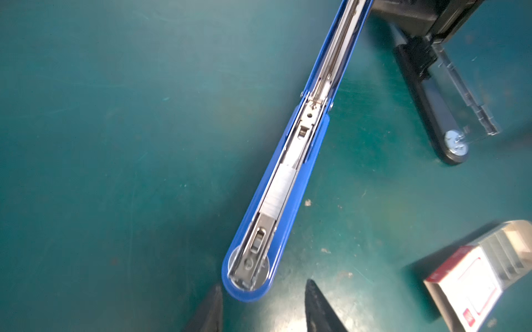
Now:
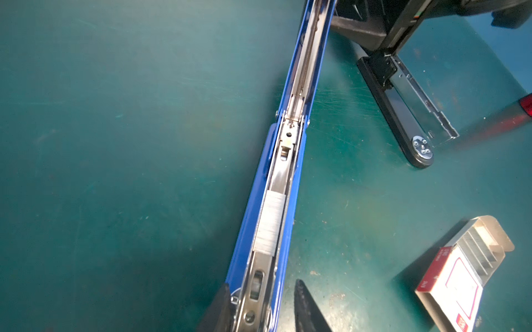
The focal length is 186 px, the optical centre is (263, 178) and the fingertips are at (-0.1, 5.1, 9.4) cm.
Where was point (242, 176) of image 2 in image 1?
[265, 157]
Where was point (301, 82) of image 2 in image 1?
[330, 66]
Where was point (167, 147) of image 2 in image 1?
[204, 127]
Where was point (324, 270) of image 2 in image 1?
[334, 249]
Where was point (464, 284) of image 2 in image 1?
[480, 283]
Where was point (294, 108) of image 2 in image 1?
[319, 91]
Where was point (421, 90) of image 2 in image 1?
[461, 82]
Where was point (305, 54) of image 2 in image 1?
[338, 39]
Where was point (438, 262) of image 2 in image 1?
[454, 259]
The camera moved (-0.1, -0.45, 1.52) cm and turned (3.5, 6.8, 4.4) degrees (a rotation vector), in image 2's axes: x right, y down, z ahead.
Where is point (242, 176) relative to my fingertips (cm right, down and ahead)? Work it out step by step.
Match in image 1: (265, 157)
Lens distortion: small
Corrected for the turn = (265, 157) rotated by (-3.5, -6.8, -4.4) degrees = (242, 169)
Parallax in y = 169 - 176 = -7 px, too small to triangulate
Depth by eye ≈ 14.7 cm
Right of the camera = (x - centre x) · depth / focal length = (242 - 263) · 14.7 / 186 = -1.7 cm
Down from the camera = (y - centre y) · depth / focal length = (176 - 178) · 14.7 / 186 = -0.2 cm
From the fingertips = (right, down, depth) - fingertips = (-1.7, -0.2, 14.7) - (-0.1, 5.1, 9.4) = (-1.6, -5.3, 5.3) cm
Between the fingers? no
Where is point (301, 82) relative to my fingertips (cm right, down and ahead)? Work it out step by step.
Match in image 1: (330, 66)
Lens distortion: small
Corrected for the turn = (330, 66) rotated by (-3.5, -6.8, -4.4) degrees = (297, 80)
Parallax in x = 297 - 301 = -4 px, too small to triangulate
Depth by eye ≈ 13.0 cm
Right of the camera ≈ 2.7 cm
Down from the camera ≈ -6.2 cm
From the fingertips = (right, down, depth) - fingertips = (2.7, -6.2, 13.0) - (-0.1, 5.1, 9.4) = (2.8, -11.3, 3.6) cm
Between the fingers? no
